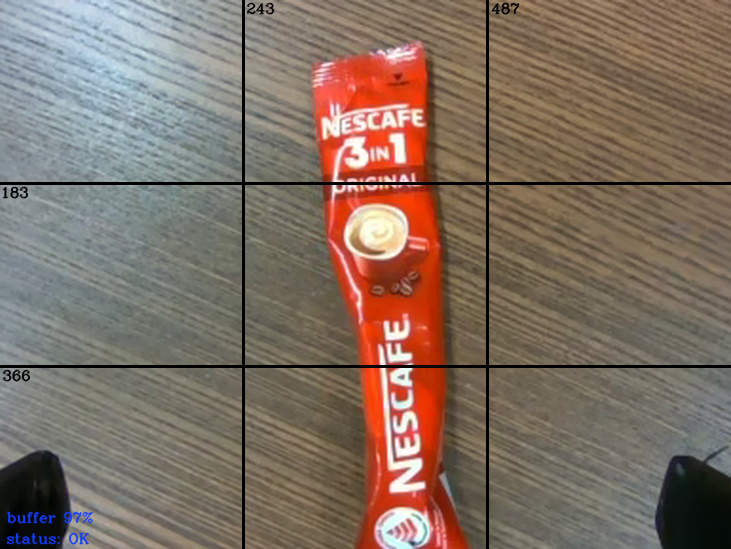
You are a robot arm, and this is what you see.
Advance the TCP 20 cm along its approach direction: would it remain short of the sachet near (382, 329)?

No

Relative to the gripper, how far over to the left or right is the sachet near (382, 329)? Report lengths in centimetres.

0.5 to the right

